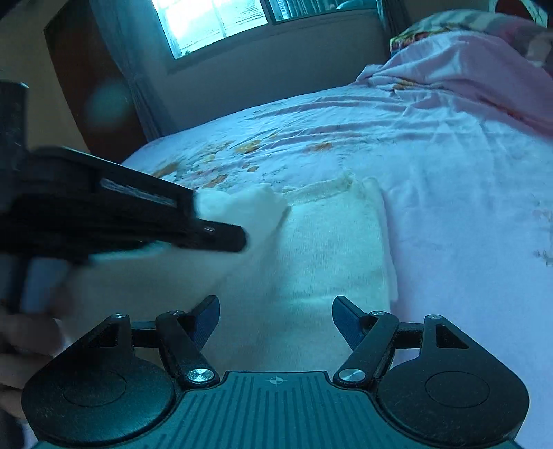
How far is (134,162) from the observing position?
0.987 meters

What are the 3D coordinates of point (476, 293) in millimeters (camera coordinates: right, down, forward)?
(157, 42, 154)

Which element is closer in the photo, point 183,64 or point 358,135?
point 358,135

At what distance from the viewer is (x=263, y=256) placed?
0.253 m

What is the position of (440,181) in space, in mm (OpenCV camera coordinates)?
(203, -71, 266)

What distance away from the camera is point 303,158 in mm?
419

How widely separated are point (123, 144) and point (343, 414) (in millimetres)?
2576

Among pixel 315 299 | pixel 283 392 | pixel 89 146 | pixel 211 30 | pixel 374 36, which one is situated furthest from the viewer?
pixel 89 146

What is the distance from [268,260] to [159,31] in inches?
86.23

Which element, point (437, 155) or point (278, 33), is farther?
point (278, 33)

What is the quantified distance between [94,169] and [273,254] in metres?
0.198

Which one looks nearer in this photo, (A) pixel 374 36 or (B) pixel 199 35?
(A) pixel 374 36

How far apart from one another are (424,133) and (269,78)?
151.9 centimetres

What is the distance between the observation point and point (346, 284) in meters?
0.198

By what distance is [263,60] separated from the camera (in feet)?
4.833

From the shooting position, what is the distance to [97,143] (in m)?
2.035

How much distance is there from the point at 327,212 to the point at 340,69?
164.1 cm

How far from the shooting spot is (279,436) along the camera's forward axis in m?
0.038

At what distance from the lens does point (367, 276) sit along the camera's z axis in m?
0.192

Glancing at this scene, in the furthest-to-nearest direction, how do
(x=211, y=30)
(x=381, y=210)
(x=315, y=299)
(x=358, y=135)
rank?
(x=211, y=30)
(x=358, y=135)
(x=381, y=210)
(x=315, y=299)

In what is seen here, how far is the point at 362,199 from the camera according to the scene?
25.8 centimetres

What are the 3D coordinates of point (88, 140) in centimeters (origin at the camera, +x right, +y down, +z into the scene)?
(-194.8, -102.9, 201.7)

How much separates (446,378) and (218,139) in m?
0.807
